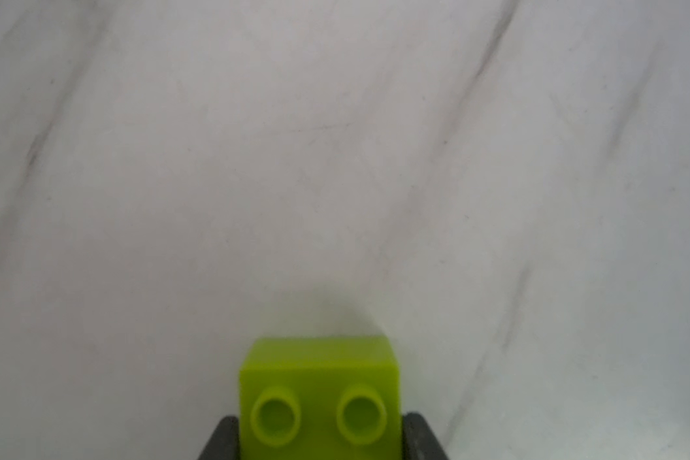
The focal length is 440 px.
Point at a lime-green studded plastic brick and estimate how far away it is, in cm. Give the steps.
Position in the image: (320, 389)
Edges: (240, 458), (401, 454)
Apparent size = √((401 − 240)² + (458 − 454)²) = 161 px
Real size ≈ 3.0 cm
Distance from the camera = focal length × real size / apparent size = 440 × 3.0 / 161 = 8.2 cm
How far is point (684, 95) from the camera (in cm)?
10.0
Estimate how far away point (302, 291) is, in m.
0.099
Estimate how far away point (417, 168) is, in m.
0.100
